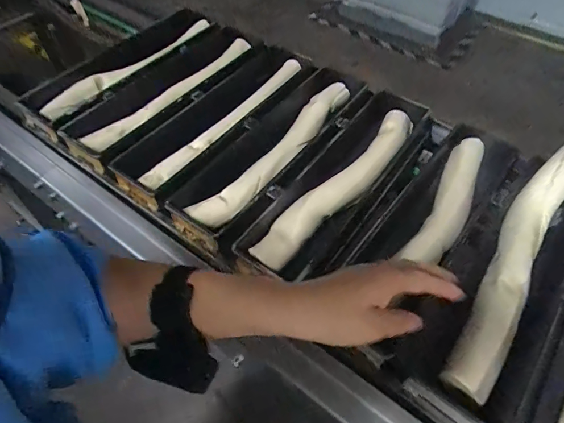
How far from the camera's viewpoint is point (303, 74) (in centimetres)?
69.6

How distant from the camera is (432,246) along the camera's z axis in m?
0.486

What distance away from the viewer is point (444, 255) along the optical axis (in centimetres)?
48.2

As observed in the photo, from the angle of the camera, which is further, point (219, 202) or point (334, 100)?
point (334, 100)

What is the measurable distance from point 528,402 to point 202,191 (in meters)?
0.442

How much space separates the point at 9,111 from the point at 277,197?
19.43 inches

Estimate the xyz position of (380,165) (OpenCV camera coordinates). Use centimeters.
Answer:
(14.3, -6.7, 57.1)

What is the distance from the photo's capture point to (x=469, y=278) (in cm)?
47.7

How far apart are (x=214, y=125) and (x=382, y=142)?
26.0cm

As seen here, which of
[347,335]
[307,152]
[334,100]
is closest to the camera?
[347,335]

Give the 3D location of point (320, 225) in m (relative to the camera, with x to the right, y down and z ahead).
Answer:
(0.051, 0.019, 0.518)

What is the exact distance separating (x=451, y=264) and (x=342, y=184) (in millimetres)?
178

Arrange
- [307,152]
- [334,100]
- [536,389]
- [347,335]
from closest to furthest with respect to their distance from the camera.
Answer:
1. [347,335]
2. [536,389]
3. [307,152]
4. [334,100]

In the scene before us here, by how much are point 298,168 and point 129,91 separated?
329 mm

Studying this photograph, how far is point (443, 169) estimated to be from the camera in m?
0.591

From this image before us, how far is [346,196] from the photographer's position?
54.8 centimetres

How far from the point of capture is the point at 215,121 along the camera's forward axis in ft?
2.054

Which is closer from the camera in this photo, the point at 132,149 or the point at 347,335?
the point at 347,335

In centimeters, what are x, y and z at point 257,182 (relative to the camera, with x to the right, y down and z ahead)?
(-3.5, -4.1, 56.1)

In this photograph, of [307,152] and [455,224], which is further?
[307,152]

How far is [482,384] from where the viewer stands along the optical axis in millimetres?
389

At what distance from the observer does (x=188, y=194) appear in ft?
1.717

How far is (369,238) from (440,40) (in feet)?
7.043
